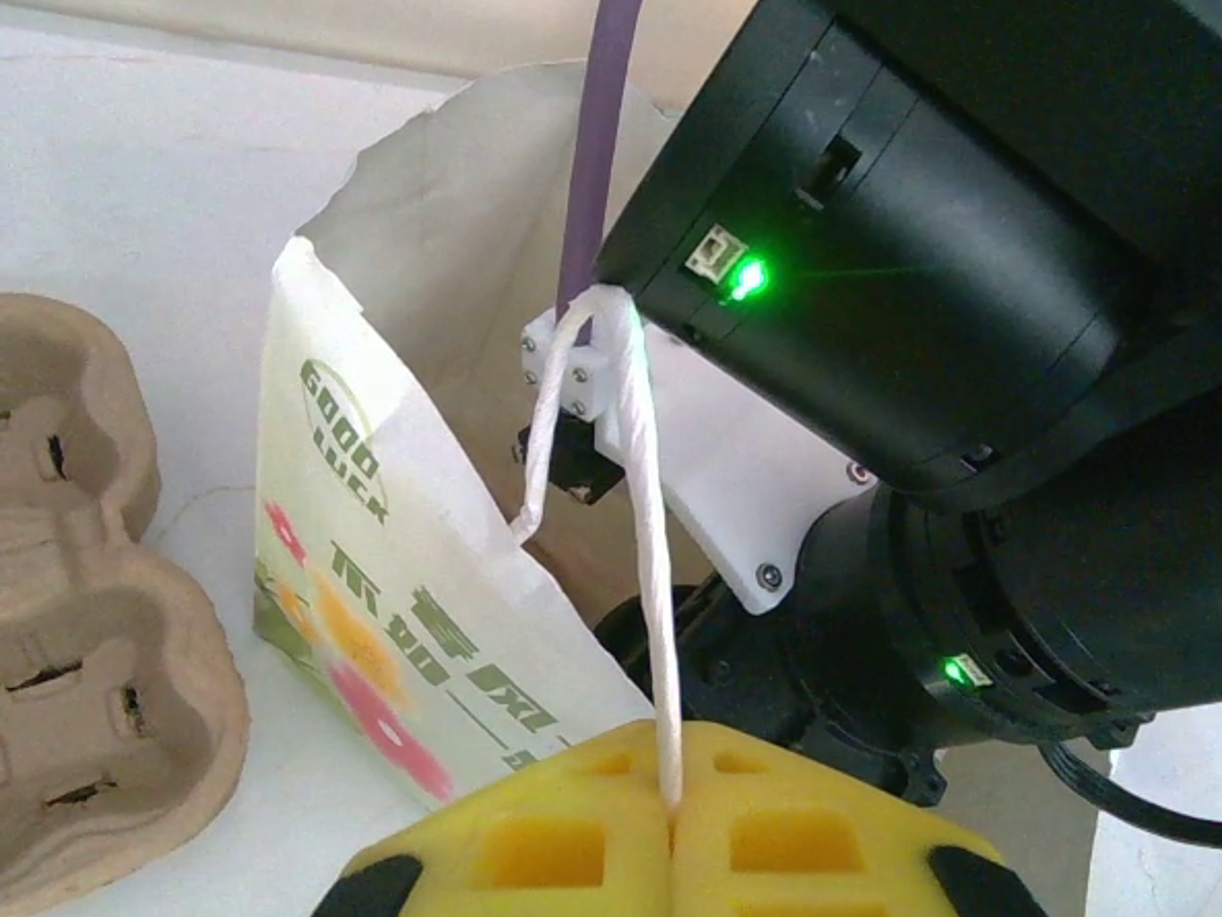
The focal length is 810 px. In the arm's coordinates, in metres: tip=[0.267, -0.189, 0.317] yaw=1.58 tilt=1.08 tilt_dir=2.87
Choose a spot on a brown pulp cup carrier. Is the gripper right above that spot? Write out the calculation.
Brown pulp cup carrier: pixel (120, 686)
Where the gripper would land: (338, 914)
Gap right in the picture: about -0.094 m
Gap up in the picture: about 0.069 m
Picture right, in the arm's axes = (cos(yaw), sin(yaw)) = (cos(1.58), sin(1.58)) = (-0.009, 1.000)
Picture up, in the arm's axes = (-sin(yaw), cos(yaw)) = (-1.000, -0.009)
Move = gap right * picture right + gap up * picture up = -0.094 * (-0.009, 1.000) + 0.069 * (-1.000, -0.009) = (-0.068, -0.095) m
Target = tip + move = (0.267, -0.189) + (-0.068, -0.095) = (0.199, -0.284) m
Length of the move = sqrt((-0.068)^2 + (-0.095)^2) = 0.117 m
Lined up (within 0.02 m)? 0.117 >= 0.02, so no
